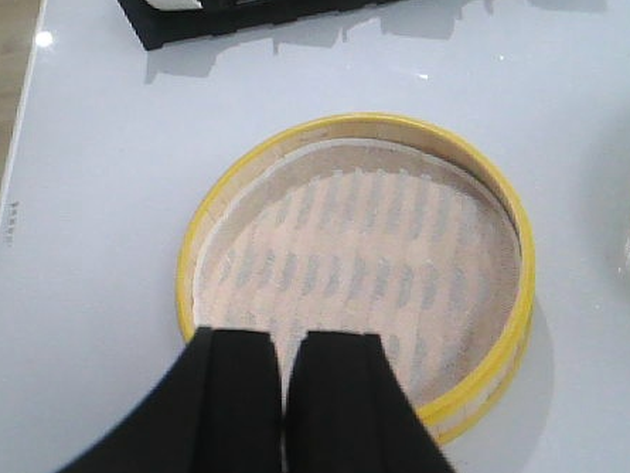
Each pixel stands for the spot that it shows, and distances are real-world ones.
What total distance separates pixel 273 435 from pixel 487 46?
528mm

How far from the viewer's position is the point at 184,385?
0.10 m

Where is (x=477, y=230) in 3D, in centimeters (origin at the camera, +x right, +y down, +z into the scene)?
(10.5, -0.4, 45.5)

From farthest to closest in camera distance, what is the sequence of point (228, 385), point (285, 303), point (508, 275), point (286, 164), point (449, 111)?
point (449, 111)
point (286, 164)
point (285, 303)
point (508, 275)
point (228, 385)

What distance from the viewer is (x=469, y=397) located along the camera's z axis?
0.37m

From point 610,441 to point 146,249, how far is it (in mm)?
343

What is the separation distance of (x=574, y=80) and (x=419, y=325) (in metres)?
0.23

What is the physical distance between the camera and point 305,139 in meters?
0.50

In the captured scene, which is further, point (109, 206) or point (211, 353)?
point (109, 206)

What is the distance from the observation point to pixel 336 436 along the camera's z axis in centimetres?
8.9

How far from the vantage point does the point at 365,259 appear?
480 millimetres

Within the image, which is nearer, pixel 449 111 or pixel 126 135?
pixel 449 111

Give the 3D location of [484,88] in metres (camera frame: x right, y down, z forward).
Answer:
(0.132, -0.115, 0.546)

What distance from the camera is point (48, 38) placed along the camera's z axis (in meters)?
0.68

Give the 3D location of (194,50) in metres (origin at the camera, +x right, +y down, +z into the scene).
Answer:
(-0.111, -0.171, 0.632)

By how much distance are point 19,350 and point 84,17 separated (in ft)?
1.15

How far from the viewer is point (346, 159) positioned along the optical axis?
0.51m

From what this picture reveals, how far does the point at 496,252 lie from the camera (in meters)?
0.44

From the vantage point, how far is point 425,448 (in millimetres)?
88

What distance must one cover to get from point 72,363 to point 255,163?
0.640 ft

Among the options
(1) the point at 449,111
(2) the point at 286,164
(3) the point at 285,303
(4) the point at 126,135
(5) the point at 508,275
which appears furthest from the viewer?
(4) the point at 126,135

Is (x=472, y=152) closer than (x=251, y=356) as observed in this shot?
No
